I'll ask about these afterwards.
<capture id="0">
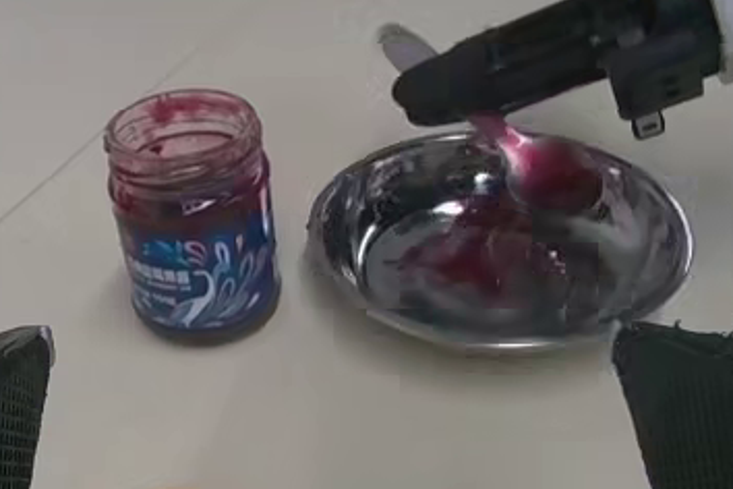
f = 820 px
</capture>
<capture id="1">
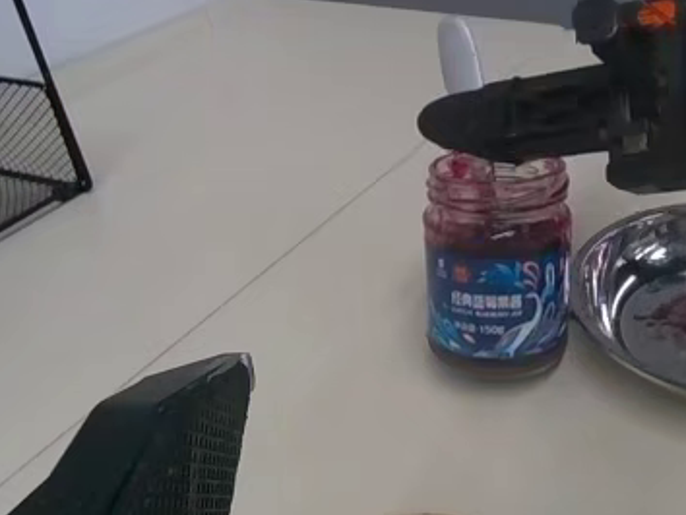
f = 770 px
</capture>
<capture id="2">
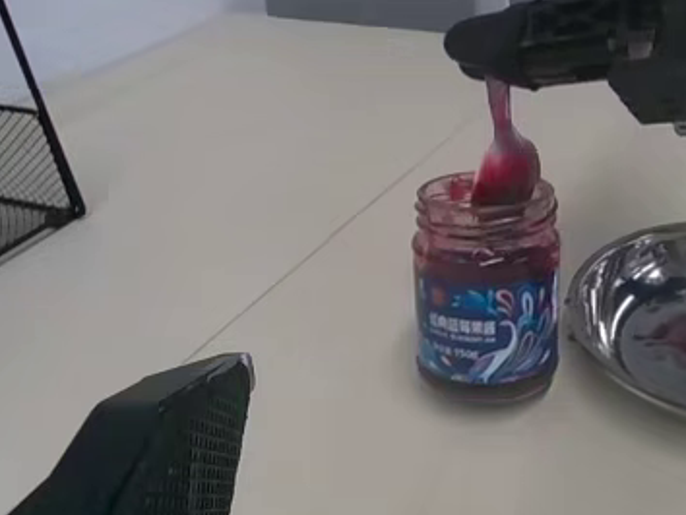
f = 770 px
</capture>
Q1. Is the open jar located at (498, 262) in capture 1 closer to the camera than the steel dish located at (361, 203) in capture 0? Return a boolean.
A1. True

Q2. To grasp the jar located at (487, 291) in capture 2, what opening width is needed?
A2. 2.1 inches.

